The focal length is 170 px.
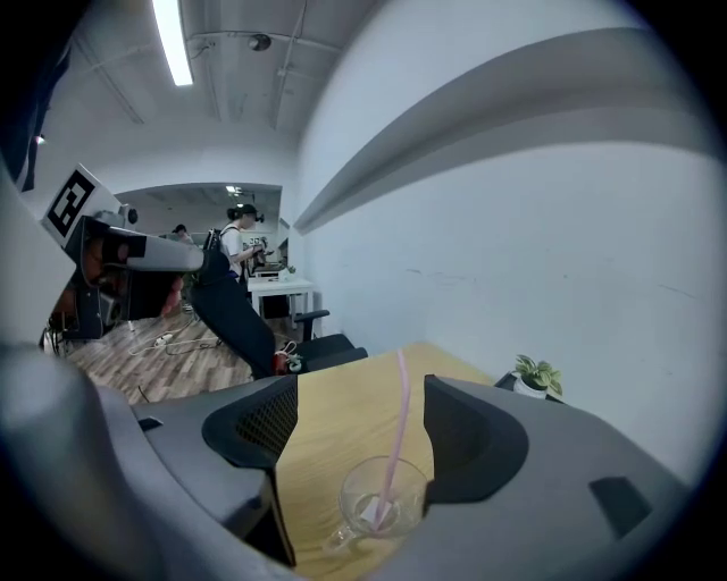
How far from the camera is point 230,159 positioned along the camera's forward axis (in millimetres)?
1968

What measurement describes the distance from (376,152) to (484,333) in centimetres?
82.6

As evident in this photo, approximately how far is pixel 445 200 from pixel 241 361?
2.113 m

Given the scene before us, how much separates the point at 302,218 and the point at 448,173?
6.533 feet

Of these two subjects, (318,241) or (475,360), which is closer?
(475,360)

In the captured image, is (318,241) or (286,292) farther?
(318,241)

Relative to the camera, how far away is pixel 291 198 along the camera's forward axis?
2624 millimetres

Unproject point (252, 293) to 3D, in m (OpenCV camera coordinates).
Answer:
(-0.977, 0.034, 1.378)

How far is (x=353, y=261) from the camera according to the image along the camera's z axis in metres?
1.100

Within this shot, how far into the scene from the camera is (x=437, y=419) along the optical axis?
7.3cm

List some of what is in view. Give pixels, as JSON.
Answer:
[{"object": "straw", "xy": [402, 421]}, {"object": "cup", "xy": [374, 504]}]

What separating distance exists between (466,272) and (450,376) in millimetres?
300

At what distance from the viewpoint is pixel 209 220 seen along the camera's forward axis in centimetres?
390.6

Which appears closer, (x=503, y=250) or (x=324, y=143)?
(x=503, y=250)

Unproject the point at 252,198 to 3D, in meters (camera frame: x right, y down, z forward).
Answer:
(-3.433, -2.877, 4.464)

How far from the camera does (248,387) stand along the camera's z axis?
6.0 centimetres

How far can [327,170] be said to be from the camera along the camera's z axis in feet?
3.369

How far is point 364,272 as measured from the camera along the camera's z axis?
0.993 meters
